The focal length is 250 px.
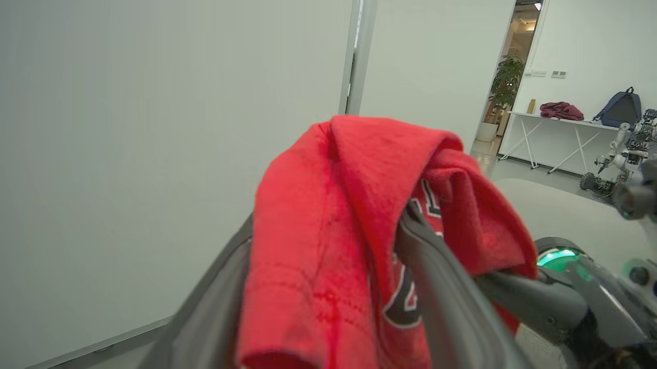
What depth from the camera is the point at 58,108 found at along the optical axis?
0.363m

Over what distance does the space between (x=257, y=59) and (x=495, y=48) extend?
1195 mm

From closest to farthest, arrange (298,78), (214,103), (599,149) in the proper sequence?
(214,103)
(298,78)
(599,149)

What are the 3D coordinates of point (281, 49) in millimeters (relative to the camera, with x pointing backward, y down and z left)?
(-534, -317, 105)

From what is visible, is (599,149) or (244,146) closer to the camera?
(244,146)

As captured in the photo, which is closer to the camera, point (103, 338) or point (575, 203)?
point (103, 338)

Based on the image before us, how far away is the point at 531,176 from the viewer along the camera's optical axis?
9.747 feet

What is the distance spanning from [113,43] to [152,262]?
43.5cm

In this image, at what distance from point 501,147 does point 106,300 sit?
463.1 centimetres

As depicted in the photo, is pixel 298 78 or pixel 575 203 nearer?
pixel 298 78

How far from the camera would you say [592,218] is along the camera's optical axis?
2.486 feet

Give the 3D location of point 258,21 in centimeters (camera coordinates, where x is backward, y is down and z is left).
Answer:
(-48.3, -34.4, 14.0)

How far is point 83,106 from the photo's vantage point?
1.250 ft

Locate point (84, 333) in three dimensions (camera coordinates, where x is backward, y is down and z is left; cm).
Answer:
(-50.6, 30.4, 53.6)

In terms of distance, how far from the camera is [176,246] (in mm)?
568

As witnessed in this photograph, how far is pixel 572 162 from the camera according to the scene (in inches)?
118.39

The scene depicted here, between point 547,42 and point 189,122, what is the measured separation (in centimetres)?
477.6

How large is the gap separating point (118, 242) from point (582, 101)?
4653mm

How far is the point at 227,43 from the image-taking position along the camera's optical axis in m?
0.468

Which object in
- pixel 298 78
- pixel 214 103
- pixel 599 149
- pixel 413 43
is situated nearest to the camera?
pixel 214 103

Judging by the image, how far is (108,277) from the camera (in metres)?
0.499

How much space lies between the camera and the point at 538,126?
3311 mm

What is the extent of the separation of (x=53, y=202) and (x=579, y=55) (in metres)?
4.892
